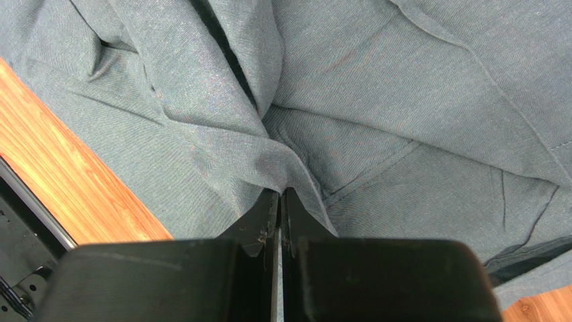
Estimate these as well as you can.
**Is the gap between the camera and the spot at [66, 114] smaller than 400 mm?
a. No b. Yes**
b. Yes

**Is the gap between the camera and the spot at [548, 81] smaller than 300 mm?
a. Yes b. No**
a. Yes

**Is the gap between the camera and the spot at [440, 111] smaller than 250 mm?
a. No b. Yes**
b. Yes

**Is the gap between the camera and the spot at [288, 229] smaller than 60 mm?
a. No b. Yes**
a. No

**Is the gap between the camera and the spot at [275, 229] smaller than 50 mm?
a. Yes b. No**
b. No

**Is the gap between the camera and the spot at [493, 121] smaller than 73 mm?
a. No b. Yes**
a. No

